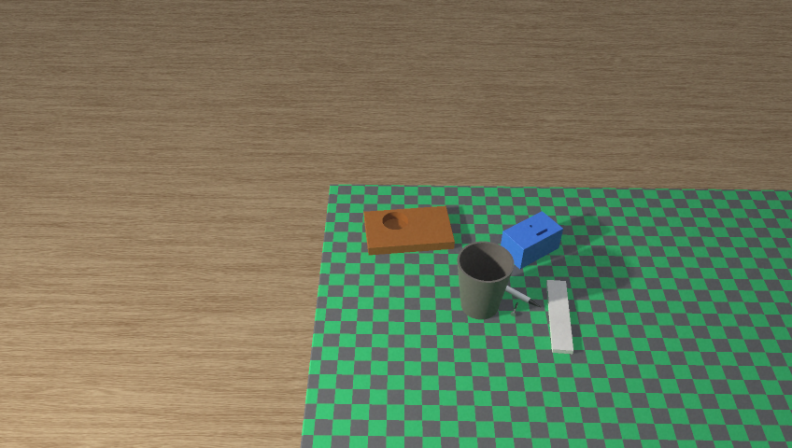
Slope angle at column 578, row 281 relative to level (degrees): 0
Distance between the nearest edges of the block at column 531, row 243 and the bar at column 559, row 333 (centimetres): 4.3
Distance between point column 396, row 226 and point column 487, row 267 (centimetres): 19.1
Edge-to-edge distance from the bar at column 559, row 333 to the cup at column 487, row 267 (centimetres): 7.0
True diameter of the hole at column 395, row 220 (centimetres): 4.1
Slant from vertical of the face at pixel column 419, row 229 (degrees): 90
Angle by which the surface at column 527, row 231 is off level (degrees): 1
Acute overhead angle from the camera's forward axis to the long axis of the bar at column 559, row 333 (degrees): 4
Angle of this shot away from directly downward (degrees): 46
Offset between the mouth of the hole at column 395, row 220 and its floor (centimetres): 1.5
